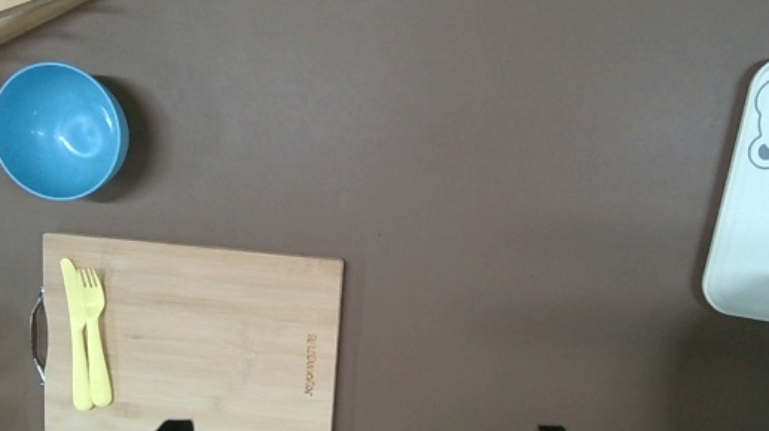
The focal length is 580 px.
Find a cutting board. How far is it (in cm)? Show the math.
Pixel: (220, 336)
Edge pixels: (48, 338), (335, 364)
Apparent span = sqrt((335 - 48)**2 + (364 - 338)**2) = 288 px
True span ~ 32.3 cm
Depth = focal length * true span / apparent span = 580 * 32.3 / 288 = 65.0 cm
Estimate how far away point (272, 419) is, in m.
0.634
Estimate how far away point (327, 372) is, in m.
0.623
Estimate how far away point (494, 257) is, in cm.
61.2
